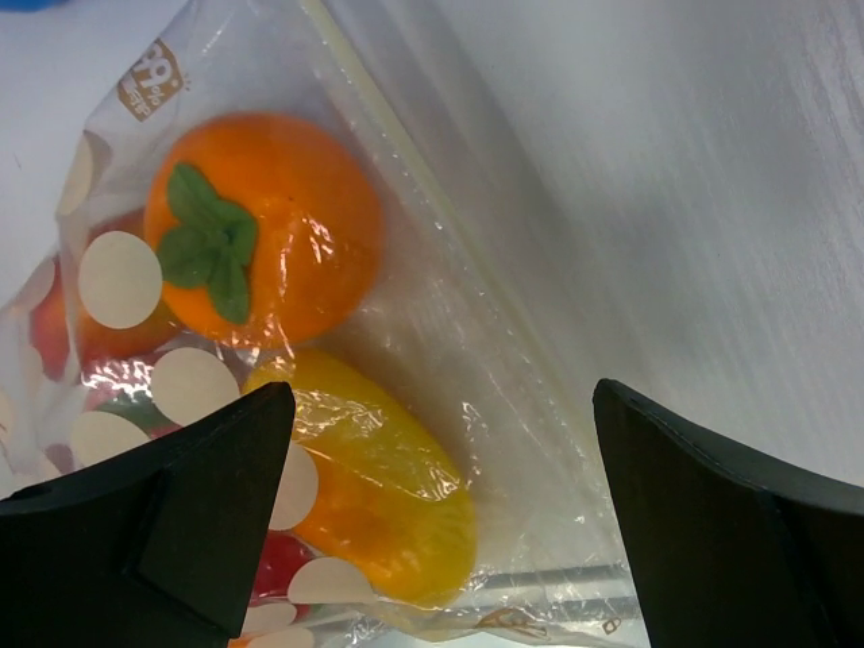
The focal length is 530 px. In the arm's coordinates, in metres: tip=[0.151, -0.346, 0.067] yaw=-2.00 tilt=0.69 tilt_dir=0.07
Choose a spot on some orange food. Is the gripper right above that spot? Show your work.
Orange food: at (274, 165)
Where the gripper would land: (496, 339)
Offset right in the picture ≈ -0.054 m
Offset up in the picture ≈ 0.062 m
Picture right, in the arm's axes = (cos(yaw), sin(yaw)) = (cos(-2.00), sin(-2.00)) = (-0.416, -0.909)
Picture up, in the arm's axes = (-sin(yaw), cos(yaw)) = (0.909, -0.416)
Move = offset right × picture right + offset up × picture up = -0.054 × (-0.416, -0.909) + 0.062 × (0.909, -0.416) = (0.079, 0.023) m
Target = tip + move = (0.151, -0.346) + (0.079, 0.023) = (0.230, -0.323) m
Length of the move = √(0.079² + 0.023²) = 0.082 m
Lined up (within 0.02 m)? 0.082 ≥ 0.02, so no
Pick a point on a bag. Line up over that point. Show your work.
Bag: at (259, 230)
Where the gripper would land: (496, 339)
Offset right in the picture ≈ -0.057 m
Offset up in the picture ≈ 0.044 m
Picture right, in the arm's axes = (cos(yaw), sin(yaw)) = (cos(-2.00), sin(-2.00)) = (-0.416, -0.909)
Picture up, in the arm's axes = (-sin(yaw), cos(yaw)) = (0.909, -0.416)
Move = offset right × picture right + offset up × picture up = -0.057 × (-0.416, -0.909) + 0.044 × (0.909, -0.416) = (0.064, 0.034) m
Target = tip + move = (0.151, -0.346) + (0.064, 0.034) = (0.215, -0.312) m
Length of the move = √(0.064² + 0.034²) = 0.072 m
Lined up before moving (within 0.02 m)? 0.072 ≥ 0.02, so no
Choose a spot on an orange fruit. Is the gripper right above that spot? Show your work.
Orange fruit: at (392, 512)
Where the gripper would land: (496, 339)
Offset right in the picture ≈ -0.025 m
Offset up in the picture ≈ -0.056 m
Picture right, in the arm's axes = (cos(yaw), sin(yaw)) = (cos(-2.00), sin(-2.00)) = (-0.416, -0.909)
Picture up, in the arm's axes = (-sin(yaw), cos(yaw)) = (0.909, -0.416)
Move = offset right × picture right + offset up × picture up = -0.025 × (-0.416, -0.909) + (-0.056) × (0.909, -0.416) = (-0.041, 0.046) m
Target = tip + move = (0.151, -0.346) + (-0.041, 0.046) = (0.110, -0.300) m
Length of the move = √((-0.041)² + 0.046²) = 0.062 m
Lined up (within 0.02 m)? 0.062 ≥ 0.02, so no
